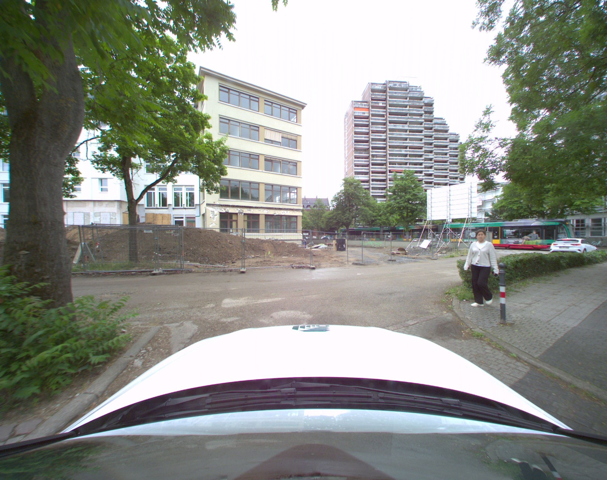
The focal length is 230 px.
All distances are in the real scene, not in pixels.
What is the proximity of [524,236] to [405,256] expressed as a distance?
18.5 meters

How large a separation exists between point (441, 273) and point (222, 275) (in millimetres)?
9332

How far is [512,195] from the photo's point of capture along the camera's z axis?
1029cm

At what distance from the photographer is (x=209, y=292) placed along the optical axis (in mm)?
6615

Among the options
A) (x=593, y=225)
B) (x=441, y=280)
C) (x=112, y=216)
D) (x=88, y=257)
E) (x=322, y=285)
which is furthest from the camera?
(x=593, y=225)

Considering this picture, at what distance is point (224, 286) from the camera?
298 inches

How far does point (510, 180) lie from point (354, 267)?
7078mm

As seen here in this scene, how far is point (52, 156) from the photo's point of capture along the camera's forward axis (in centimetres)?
278

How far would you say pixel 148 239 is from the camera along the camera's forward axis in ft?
44.7

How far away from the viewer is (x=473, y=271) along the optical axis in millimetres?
5029

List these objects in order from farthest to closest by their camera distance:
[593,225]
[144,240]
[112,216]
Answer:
[593,225] → [112,216] → [144,240]

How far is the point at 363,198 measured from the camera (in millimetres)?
42571

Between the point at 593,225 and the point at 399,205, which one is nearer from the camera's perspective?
the point at 399,205

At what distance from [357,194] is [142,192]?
3585 centimetres

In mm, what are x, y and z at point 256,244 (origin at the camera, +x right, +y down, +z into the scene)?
(-4511, 542, 20021)

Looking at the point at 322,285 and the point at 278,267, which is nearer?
the point at 322,285

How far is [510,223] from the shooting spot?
2692 centimetres

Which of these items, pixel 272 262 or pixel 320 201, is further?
pixel 320 201

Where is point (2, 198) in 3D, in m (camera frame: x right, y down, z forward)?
(-41.55, -5.35, 30.90)

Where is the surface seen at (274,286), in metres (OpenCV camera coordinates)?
(-1.09, 1.55, 7.51)

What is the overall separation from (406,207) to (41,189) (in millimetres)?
34648

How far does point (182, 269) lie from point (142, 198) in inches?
169

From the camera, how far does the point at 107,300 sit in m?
2.70
